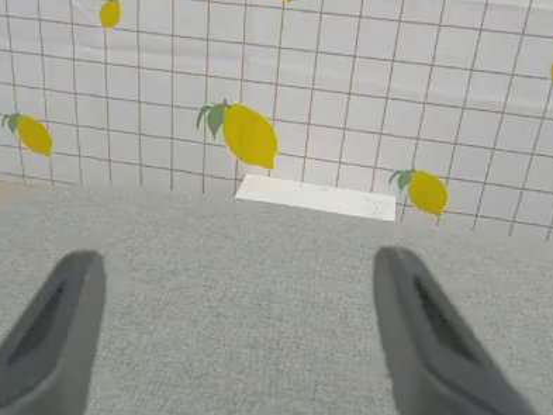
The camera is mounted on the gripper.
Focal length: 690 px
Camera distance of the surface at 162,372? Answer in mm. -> About 301 millimetres
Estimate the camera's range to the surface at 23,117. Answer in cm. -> About 99.5 centimetres
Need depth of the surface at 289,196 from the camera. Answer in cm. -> About 95.1 centimetres
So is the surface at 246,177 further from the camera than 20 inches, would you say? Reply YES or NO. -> YES
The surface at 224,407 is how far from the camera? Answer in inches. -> About 11.2 inches
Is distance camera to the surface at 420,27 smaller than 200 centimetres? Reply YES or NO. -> YES
